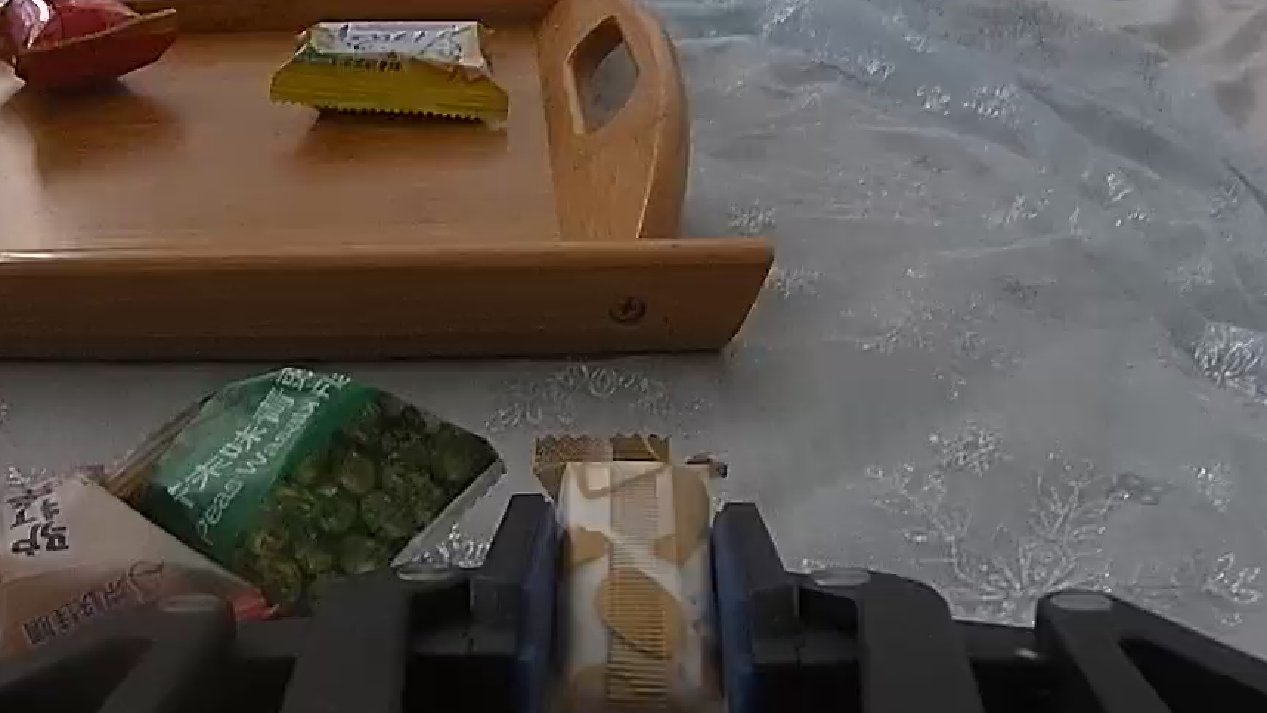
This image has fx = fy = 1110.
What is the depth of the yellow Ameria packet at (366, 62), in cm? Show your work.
Physical size ≈ 6.5 cm
Endpoints: (290, 58), (489, 71)
Size in pixels = √((489 − 290)² + (71 − 58)²) = 199 px
Distance from the camera = focal length × physical size ÷ size in pixels = 1110 × 6.5 ÷ 199 = 36.3 cm
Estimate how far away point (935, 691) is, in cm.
7.5
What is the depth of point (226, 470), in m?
0.160
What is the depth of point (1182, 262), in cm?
28.8
